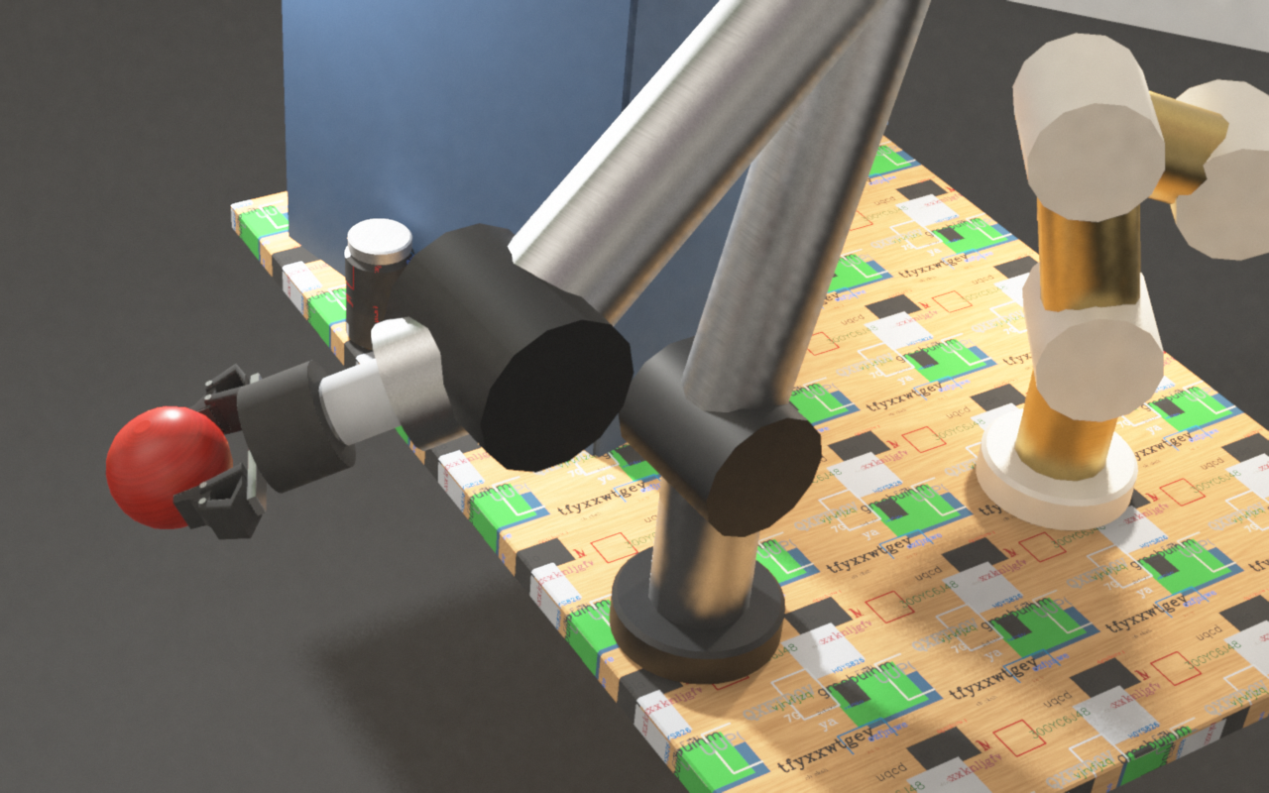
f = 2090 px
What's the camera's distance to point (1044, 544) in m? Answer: 1.77 m
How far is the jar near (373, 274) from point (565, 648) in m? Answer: 0.85 m
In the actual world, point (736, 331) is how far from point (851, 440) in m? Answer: 0.43 m
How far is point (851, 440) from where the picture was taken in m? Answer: 1.87 m
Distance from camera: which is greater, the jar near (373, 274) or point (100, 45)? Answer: Point (100, 45)
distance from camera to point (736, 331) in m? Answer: 1.46 m
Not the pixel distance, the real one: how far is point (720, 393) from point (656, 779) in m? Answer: 1.04 m
